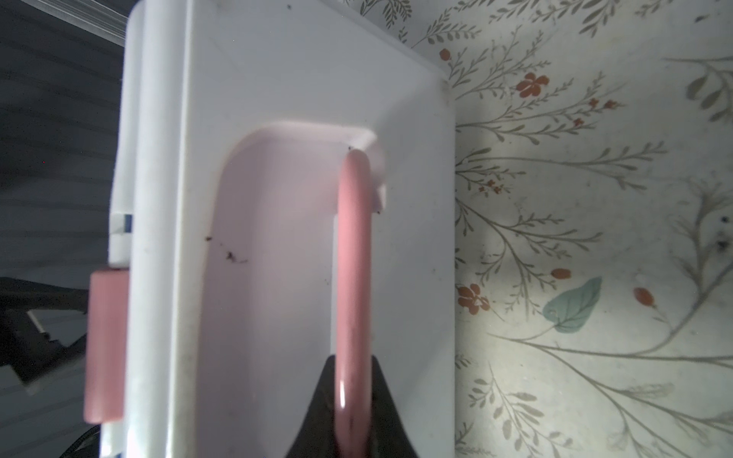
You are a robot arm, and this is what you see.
The point at [643, 23] lies at roughly 12.4 cm from the camera.
The extra depth of the point at [62, 133] over the point at [602, 146] is 41.7 cm.
Straight-line distance, the point at [626, 371] to the point at [62, 133]: 90.0 cm.
Between the point at [382, 400] and the point at [643, 23], the distance is 19.7 cm.
In this image, the point at [626, 371] is behind the point at [382, 400] by roughly 5.2 cm.
